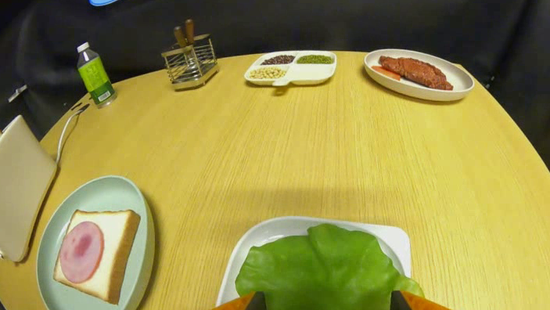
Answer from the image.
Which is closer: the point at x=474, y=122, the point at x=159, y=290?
the point at x=159, y=290
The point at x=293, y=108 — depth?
373 millimeters
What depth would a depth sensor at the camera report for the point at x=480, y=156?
242 millimeters
